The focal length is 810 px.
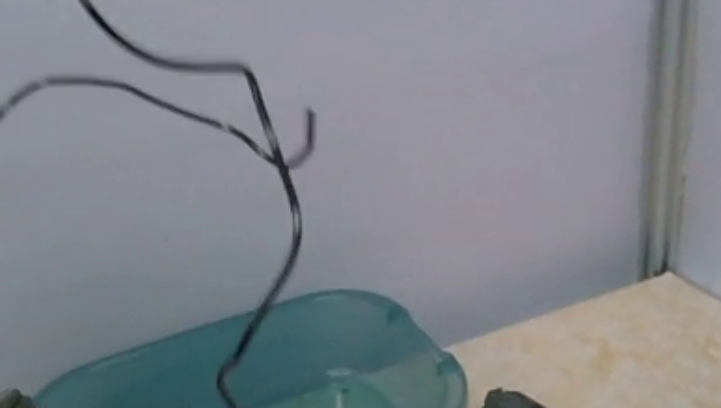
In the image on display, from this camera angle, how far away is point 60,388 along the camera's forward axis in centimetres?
70.5

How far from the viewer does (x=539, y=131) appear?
86.4 cm

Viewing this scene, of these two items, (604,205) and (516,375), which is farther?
(604,205)

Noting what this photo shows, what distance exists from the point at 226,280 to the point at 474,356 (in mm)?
264

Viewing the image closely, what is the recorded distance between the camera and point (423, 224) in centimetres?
84.5

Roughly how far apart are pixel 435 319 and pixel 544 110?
0.246 meters

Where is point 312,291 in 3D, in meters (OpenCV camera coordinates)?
(-0.050, 0.090, 0.817)

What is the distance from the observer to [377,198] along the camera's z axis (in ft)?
2.671

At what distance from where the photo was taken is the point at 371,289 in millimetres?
844

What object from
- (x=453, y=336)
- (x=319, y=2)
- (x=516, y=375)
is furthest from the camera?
(x=453, y=336)

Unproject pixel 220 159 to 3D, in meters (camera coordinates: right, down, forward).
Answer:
(-0.129, -0.040, 0.737)

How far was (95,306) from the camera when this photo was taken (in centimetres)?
73.3

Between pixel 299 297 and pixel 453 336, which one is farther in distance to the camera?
pixel 453 336

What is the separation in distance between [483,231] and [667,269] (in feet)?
0.794

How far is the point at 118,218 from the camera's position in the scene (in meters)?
0.716

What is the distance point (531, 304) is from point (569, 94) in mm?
238

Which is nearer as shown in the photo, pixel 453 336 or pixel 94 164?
pixel 94 164

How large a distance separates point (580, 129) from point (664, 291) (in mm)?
198

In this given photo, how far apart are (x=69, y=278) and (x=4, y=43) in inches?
8.35

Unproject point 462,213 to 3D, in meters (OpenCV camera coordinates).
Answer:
(0.105, 0.011, 0.859)

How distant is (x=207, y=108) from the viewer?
2.359 feet

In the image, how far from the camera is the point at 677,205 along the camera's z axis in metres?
0.935

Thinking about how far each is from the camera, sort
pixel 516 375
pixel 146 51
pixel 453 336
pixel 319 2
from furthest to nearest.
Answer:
pixel 453 336
pixel 516 375
pixel 319 2
pixel 146 51
